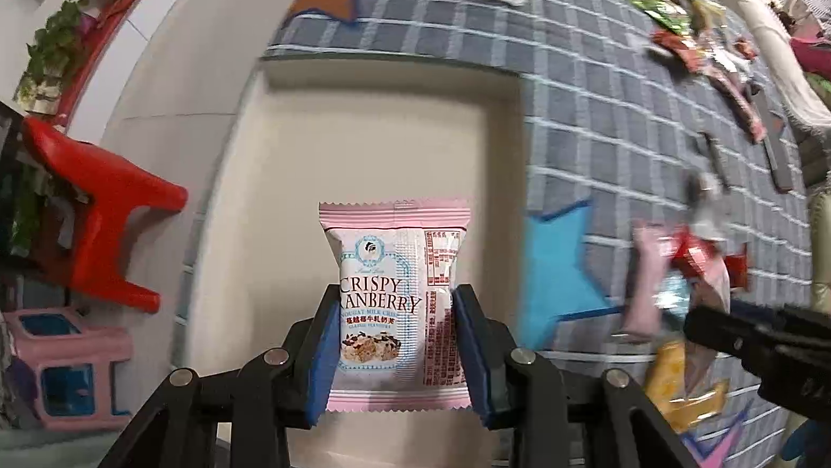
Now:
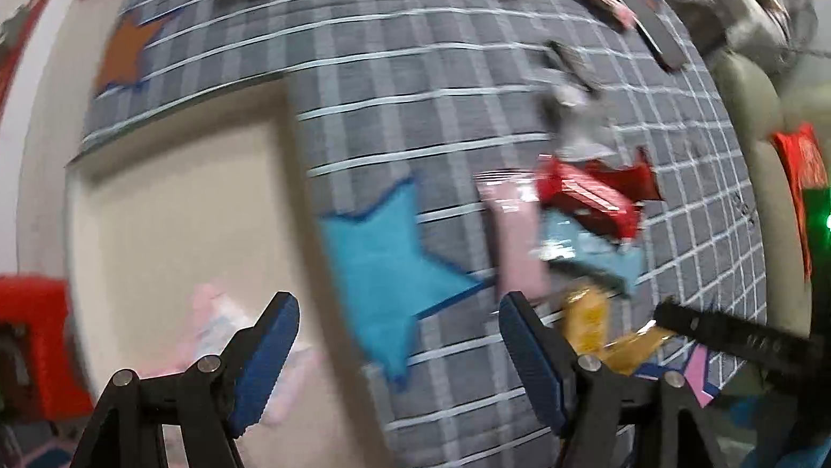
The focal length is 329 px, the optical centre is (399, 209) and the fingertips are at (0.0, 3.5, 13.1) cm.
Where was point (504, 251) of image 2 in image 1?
[637, 288]
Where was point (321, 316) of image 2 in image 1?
[479, 289]
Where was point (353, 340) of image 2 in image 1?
[508, 321]
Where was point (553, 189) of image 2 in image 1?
[680, 253]
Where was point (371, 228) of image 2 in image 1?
[550, 231]
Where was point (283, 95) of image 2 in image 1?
[511, 92]
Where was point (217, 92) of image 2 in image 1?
[443, 61]
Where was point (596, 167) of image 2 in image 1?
[712, 247]
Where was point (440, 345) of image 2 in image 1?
[566, 349]
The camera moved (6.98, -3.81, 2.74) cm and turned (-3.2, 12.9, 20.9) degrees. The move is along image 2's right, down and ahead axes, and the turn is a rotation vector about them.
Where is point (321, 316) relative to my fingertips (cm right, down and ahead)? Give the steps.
Match in image 1: (479, 289)
Lens distortion: too large to triangulate
Depth ≈ 18.5 cm
Right of the camera ≈ -4.7 cm
Down from the camera ≈ 6.3 cm
From the fingertips = (right, down, depth) - fingertips = (-4.7, 6.3, 18.5) - (0.0, 3.5, 13.1) = (-4.7, 2.8, 5.4) cm
Is that point where the fingertips would close? no
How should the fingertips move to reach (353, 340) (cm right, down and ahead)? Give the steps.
Match in image 1: (508, 321)
Lens distortion: too large to triangulate
Depth ≈ 18.3 cm
Right of the camera ≈ -2.8 cm
Down from the camera ≈ 7.8 cm
From the fingertips = (right, down, depth) - fingertips = (-2.8, 7.8, 18.3) - (0.0, 3.5, 13.1) = (-2.8, 4.3, 5.2) cm
Is that point where the fingertips would close? no
